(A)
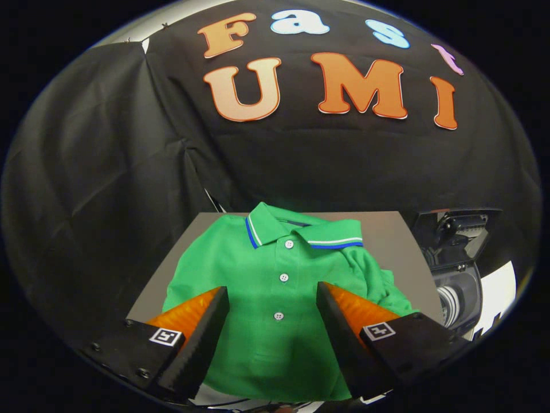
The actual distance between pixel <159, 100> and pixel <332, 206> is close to 113.5 centimeters.
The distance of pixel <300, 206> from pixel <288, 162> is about 30.0 centimeters.
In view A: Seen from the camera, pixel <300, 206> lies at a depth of 104.7 centimeters.
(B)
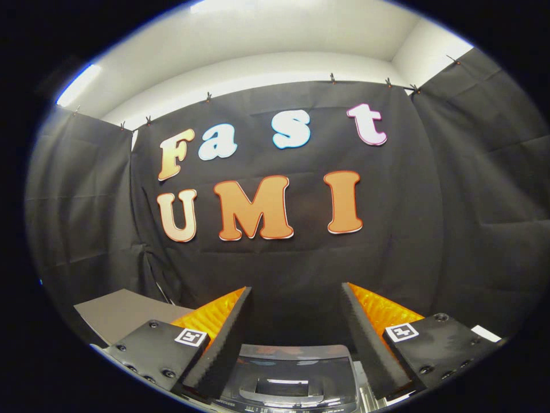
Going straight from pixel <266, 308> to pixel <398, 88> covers 188.5 centimeters.
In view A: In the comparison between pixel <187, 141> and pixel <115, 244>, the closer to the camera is pixel <115, 244>.
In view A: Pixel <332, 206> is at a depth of 100.1 centimeters.
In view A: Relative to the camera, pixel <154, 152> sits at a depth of 71.8 centimeters.
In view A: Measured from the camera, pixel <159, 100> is 65.1 centimeters away.
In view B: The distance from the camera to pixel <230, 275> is 98.6 centimeters.
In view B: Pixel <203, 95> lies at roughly 114.6 centimeters from the camera.
